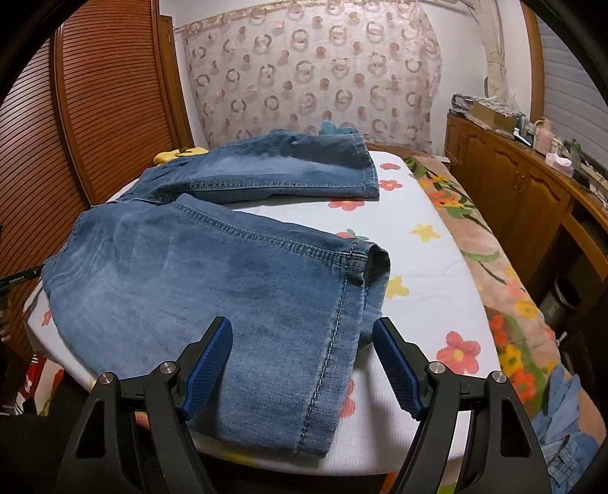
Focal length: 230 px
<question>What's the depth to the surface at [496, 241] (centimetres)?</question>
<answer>Maybe 56 centimeters.</answer>
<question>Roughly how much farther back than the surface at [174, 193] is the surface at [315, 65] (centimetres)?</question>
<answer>By about 117 centimeters.</answer>
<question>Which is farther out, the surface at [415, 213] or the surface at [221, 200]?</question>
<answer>The surface at [221, 200] lies farther out.</answer>
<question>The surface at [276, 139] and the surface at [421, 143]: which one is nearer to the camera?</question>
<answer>Pretty sure it's the surface at [276, 139].</answer>
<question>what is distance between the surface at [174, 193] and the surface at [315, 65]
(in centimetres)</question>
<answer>I'd say 194 centimeters.</answer>
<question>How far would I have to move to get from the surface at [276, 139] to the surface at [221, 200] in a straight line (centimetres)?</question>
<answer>Around 19 centimeters, point to point.</answer>
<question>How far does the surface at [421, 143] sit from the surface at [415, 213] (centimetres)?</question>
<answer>About 199 centimeters, straight-line.</answer>
